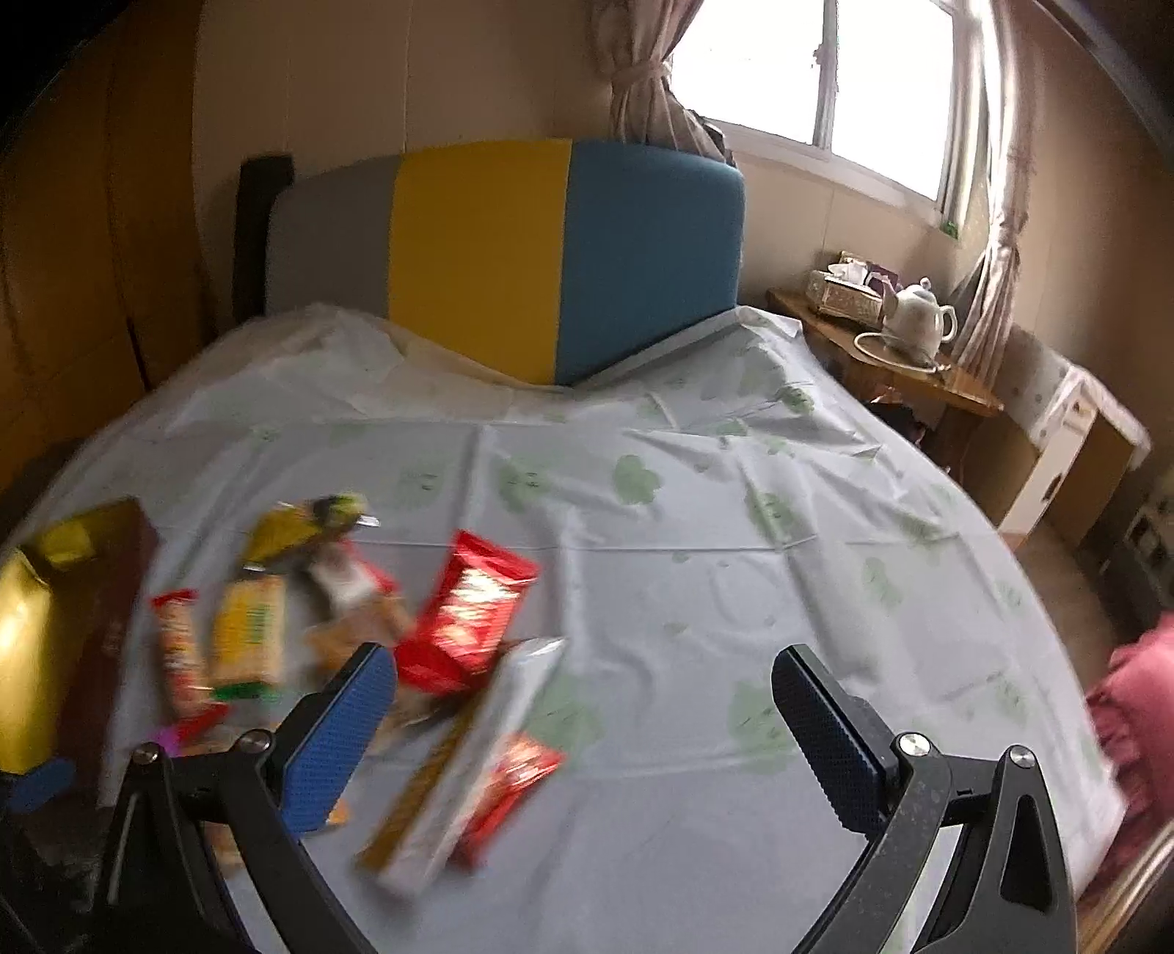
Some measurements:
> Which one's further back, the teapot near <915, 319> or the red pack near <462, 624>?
The teapot
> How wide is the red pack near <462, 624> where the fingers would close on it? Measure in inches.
~2.0 in
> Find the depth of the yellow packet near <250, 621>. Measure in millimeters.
~232 mm
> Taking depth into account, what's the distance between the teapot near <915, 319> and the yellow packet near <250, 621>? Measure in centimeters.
~118.5 cm
